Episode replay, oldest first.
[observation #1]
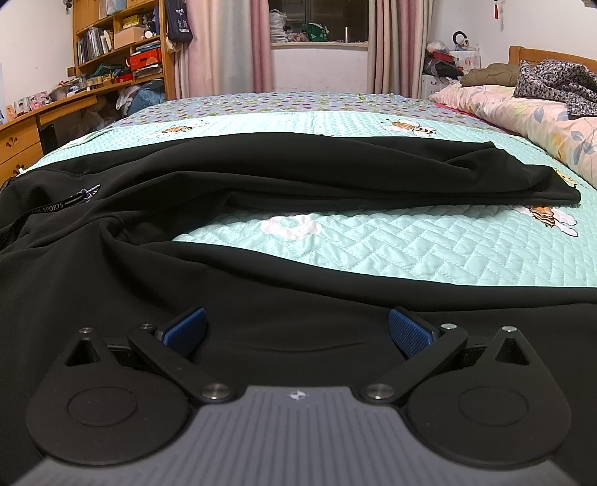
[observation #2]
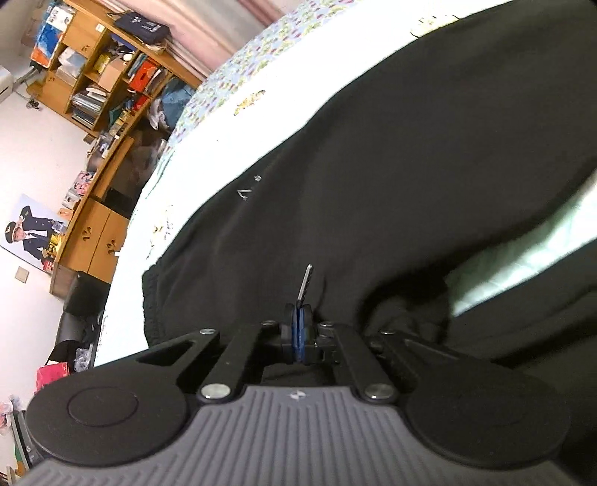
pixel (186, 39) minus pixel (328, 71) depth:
1215 mm
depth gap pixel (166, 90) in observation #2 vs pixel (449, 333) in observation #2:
1574 mm
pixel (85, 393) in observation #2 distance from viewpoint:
43 mm
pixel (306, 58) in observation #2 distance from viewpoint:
426 mm
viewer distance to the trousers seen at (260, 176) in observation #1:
231 mm
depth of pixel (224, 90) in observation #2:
765 mm
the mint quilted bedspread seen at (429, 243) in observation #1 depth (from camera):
199 mm
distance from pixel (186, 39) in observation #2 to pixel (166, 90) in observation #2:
434 mm
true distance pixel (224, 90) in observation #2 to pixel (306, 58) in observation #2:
446 mm
